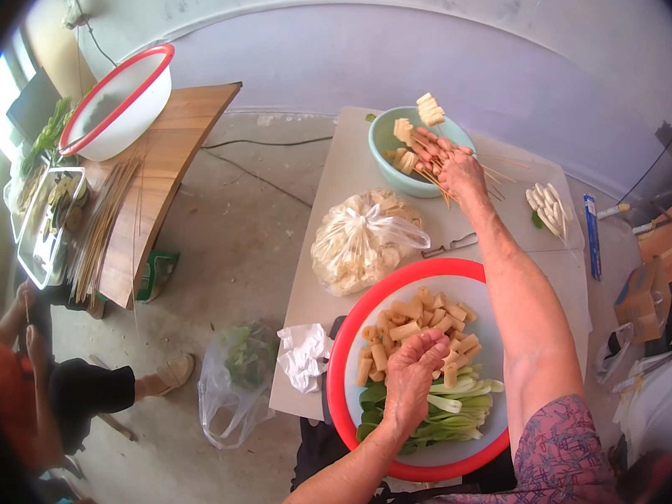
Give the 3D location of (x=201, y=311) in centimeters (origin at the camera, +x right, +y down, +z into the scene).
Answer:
(-45.6, 20.3, 77.2)

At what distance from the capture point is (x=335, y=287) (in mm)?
468

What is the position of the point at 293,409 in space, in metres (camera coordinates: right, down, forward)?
(-0.086, 0.301, 0.425)

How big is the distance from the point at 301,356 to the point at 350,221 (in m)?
0.256

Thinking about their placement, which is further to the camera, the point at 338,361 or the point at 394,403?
the point at 338,361

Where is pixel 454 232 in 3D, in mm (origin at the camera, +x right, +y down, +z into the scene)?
(255, -40, 517)

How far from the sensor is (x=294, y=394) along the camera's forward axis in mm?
429

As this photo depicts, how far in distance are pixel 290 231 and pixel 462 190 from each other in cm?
63.3

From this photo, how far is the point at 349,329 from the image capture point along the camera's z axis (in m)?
0.354

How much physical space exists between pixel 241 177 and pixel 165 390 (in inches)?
32.82

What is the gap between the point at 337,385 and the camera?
32.9 cm

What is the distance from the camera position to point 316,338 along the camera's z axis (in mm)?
441

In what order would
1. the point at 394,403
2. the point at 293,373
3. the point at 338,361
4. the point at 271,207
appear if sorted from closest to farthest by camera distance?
1. the point at 394,403
2. the point at 338,361
3. the point at 293,373
4. the point at 271,207

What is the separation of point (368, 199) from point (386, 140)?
0.609 ft

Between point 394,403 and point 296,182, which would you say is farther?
point 296,182

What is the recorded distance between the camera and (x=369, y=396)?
393 millimetres

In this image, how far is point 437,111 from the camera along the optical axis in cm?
41.6

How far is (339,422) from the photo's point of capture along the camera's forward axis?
11.97 inches

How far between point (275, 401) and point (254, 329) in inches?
11.51

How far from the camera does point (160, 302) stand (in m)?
0.793

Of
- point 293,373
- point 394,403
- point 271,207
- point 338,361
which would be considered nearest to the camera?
point 394,403

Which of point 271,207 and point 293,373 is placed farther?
point 271,207

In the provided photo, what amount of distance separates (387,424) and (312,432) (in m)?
0.212
